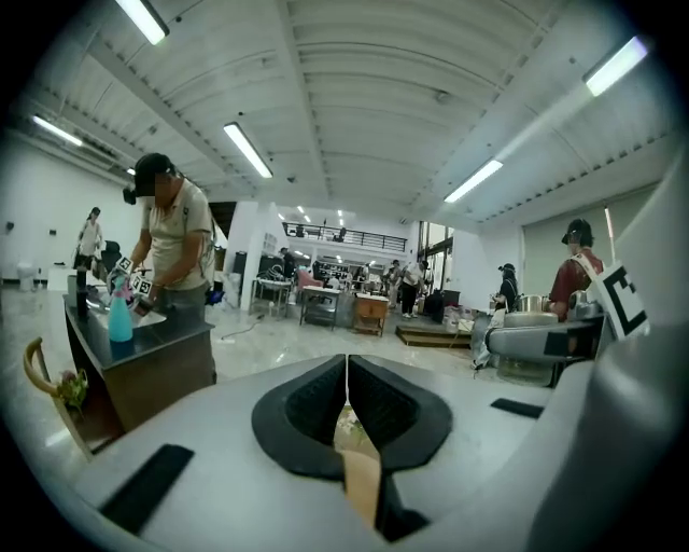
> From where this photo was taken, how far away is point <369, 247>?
The depth is 5024 millimetres.
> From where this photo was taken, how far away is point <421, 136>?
The depth is 1494 millimetres.
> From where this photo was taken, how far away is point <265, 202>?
The depth is 3392 millimetres.
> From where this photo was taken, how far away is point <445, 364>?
The depth is 1965 millimetres.
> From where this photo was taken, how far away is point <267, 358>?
The depth is 1607 millimetres.
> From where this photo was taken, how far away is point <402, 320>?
The depth is 3610 millimetres.
